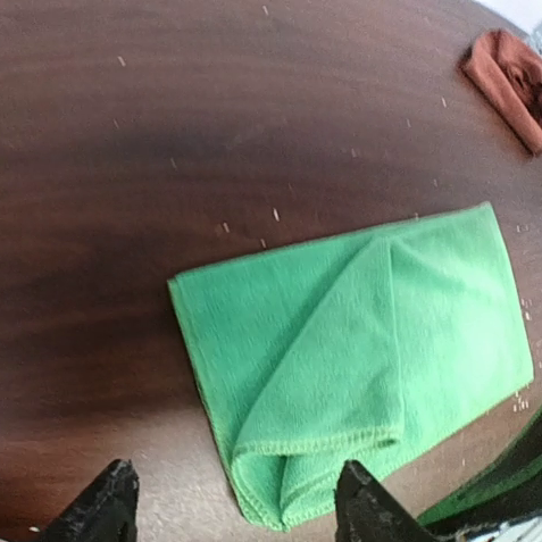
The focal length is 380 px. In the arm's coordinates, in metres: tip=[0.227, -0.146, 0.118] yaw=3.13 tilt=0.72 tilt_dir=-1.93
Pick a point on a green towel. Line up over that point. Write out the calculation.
Green towel: pixel (359, 345)
Spot straight below the gripper: (177, 428)
Offset right in the picture ≈ 0.097 m
Offset up in the picture ≈ 0.045 m
Picture right, in the arm's axes = (cos(yaw), sin(yaw)) = (cos(3.13), sin(3.13)) = (-1.000, 0.012)
Picture up, in the arm's axes = (-sin(yaw), cos(yaw)) = (-0.012, -1.000)
Move = offset right × picture right + offset up × picture up = 0.097 × (-1.000, 0.012) + 0.045 × (-0.012, -1.000) = (-0.098, -0.044) m
Goal = tip + move = (0.227, -0.146) + (-0.098, -0.044) = (0.129, -0.190) m
Length of the move = √((-0.098)² + (-0.044)²) = 0.107 m
Lined up already (within 0.02 m)? 0.107 ≥ 0.02, so no
